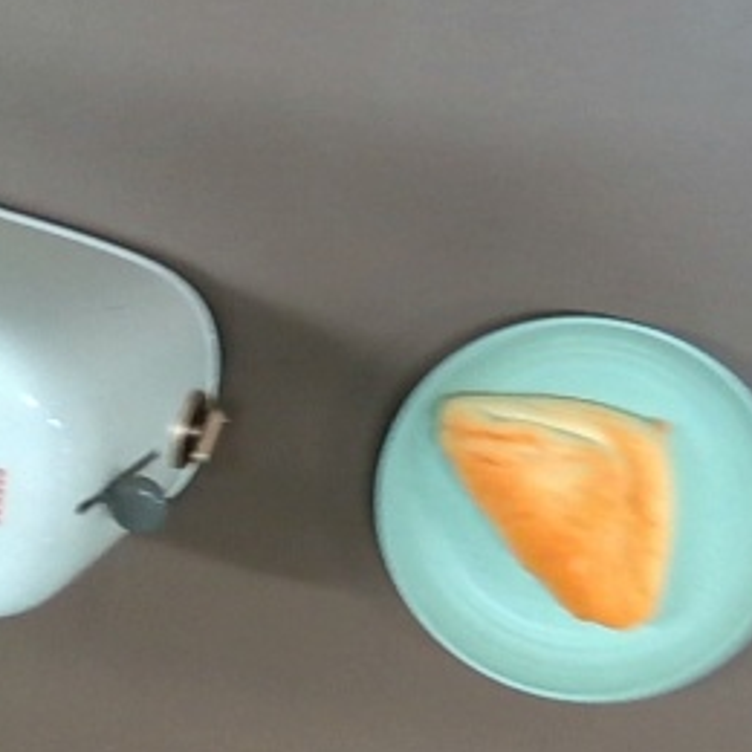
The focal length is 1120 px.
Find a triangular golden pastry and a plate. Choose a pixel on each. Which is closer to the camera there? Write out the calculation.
Triangular golden pastry: pixel (568, 472), depth ≈ 50.9 cm
Plate: pixel (490, 614), depth ≈ 57.5 cm
Depths: 50.9 < 57.5
Closer to the camera: triangular golden pastry
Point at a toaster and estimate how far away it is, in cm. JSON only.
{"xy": [59, 354], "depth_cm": 43.0}
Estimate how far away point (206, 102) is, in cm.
53.2
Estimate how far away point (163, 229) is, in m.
0.553
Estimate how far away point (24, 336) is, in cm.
42.6
